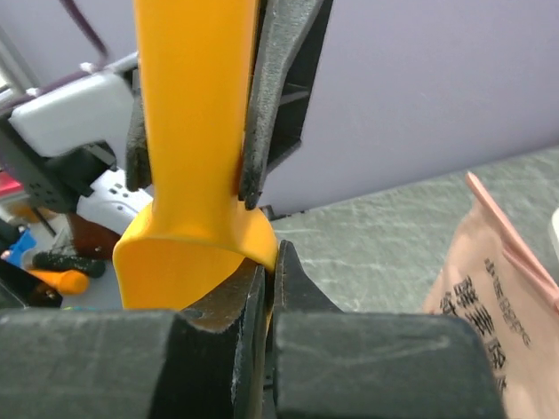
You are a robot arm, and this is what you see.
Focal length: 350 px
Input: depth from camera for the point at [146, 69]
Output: That's 8.1 cm.
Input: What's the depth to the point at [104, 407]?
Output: Estimated at 2.9 cm.
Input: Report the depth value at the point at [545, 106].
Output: The point at [545, 106] sits about 70.3 cm away.
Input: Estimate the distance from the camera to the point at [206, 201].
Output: The camera is 9.8 cm from the point at [206, 201].
